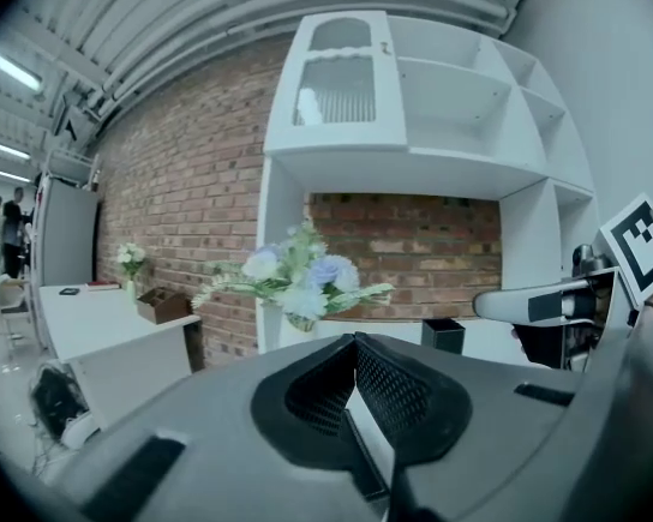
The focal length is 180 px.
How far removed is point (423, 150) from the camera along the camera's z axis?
0.951 ft

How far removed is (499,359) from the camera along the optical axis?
16.75 inches

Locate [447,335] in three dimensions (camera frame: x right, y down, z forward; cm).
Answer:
(27.9, 18.4, 36.3)

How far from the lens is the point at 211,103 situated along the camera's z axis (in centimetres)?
75.2

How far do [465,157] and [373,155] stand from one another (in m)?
0.194

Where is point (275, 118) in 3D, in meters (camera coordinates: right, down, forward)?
(-0.122, -0.312, 0.330)

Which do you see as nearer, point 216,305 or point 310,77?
point 310,77

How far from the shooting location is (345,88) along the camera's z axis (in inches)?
11.95

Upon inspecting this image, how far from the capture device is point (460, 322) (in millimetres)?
510

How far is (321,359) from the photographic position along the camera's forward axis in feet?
0.278

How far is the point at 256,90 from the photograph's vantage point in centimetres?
69.2

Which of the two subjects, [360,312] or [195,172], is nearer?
[360,312]

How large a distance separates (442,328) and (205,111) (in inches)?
58.03

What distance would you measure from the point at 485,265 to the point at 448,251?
168 millimetres

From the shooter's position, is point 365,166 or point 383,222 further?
point 383,222

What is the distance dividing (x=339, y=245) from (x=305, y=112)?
1.376ft

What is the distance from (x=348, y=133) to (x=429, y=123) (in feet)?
1.492

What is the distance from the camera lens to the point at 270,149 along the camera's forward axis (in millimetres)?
333

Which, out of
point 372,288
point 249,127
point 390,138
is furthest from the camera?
point 249,127

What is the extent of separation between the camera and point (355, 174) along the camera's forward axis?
0.424 meters

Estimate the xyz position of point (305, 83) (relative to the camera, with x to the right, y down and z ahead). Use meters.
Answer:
(-0.064, -0.423, 0.322)

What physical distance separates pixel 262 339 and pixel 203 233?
2.087 ft

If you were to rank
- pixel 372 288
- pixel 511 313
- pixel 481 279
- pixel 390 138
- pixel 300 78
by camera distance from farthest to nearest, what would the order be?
pixel 481 279 → pixel 300 78 → pixel 390 138 → pixel 372 288 → pixel 511 313
